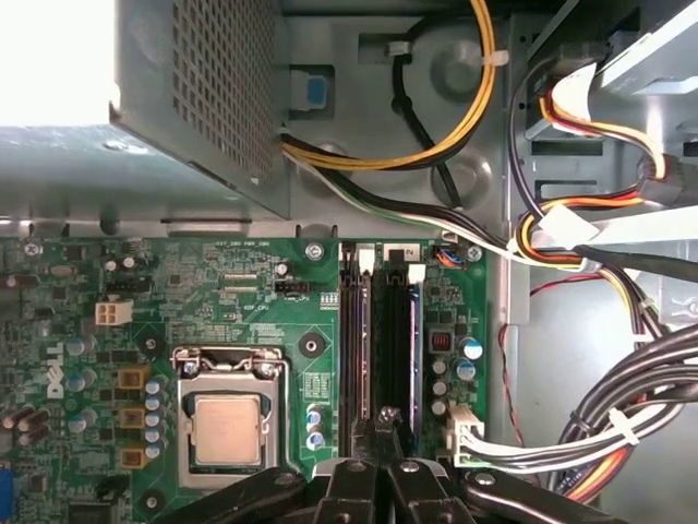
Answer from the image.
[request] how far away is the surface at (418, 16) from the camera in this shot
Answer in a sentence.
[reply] In this image, the depth of the surface at (418, 16) is roughly 20.4 centimeters.
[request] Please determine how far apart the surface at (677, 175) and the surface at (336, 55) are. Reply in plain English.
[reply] Straight-line distance, the surface at (677, 175) to the surface at (336, 55): 15.1 centimeters.
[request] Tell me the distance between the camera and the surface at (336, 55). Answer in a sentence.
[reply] In camera coordinates, the surface at (336, 55) has a depth of 20.7 centimeters.
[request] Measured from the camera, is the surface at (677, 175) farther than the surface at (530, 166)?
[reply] no
